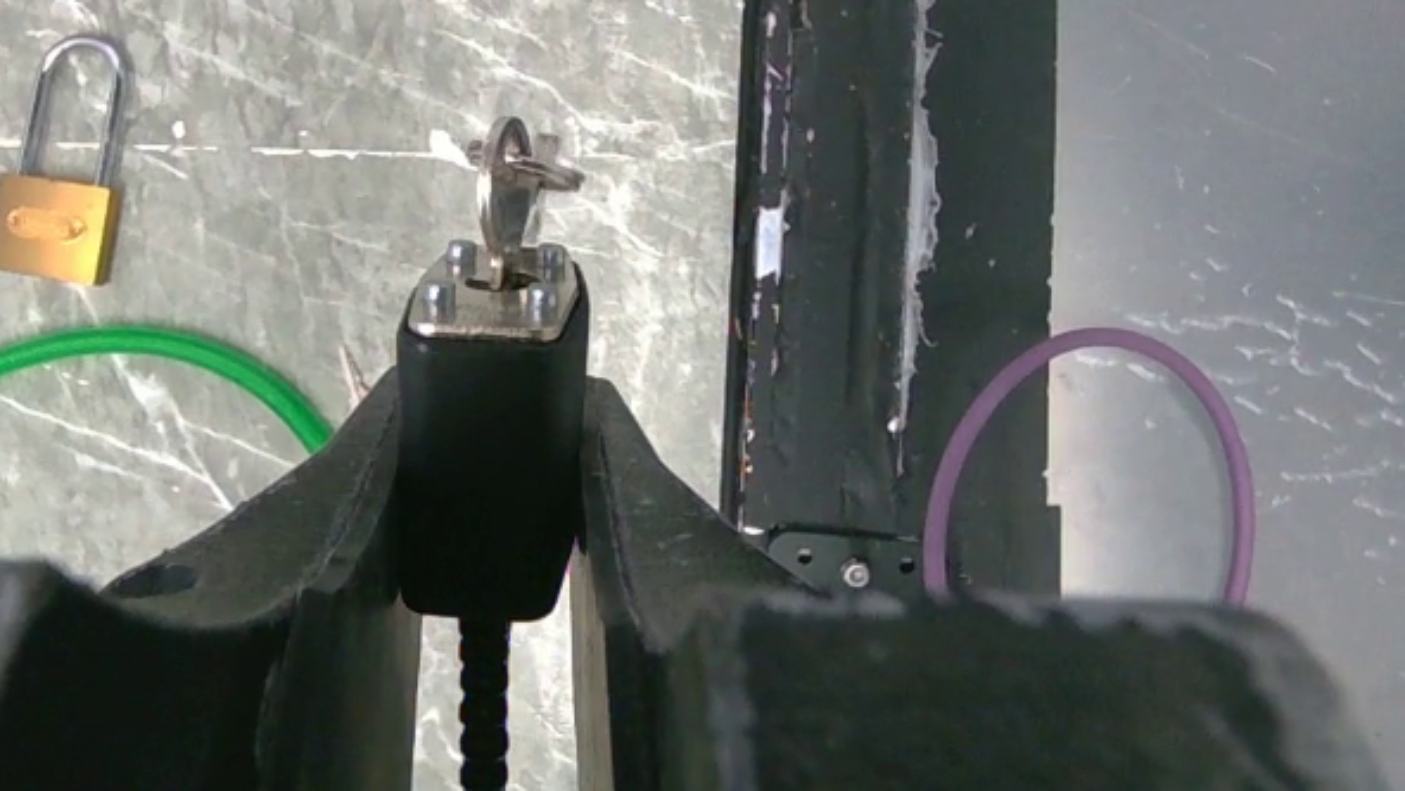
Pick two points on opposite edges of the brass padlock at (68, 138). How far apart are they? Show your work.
Actual size ≈ 11.6 cm
Opposite edges: (44, 277), (87, 36)
Size in pixels = √((87 - 44)² + (277 - 36)²) = 245 px
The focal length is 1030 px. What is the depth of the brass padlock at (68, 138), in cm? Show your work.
Distance = focal length × actual size / size in pixels = 1030 × 11.6 / 245 = 48.8 cm
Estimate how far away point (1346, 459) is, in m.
0.393
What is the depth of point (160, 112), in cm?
47.6
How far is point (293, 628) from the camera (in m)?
0.068
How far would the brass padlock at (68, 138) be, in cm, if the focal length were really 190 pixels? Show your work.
Distance = focal length × actual size / size in pixels = 190 × 11.6 / 245 = 9.0 cm
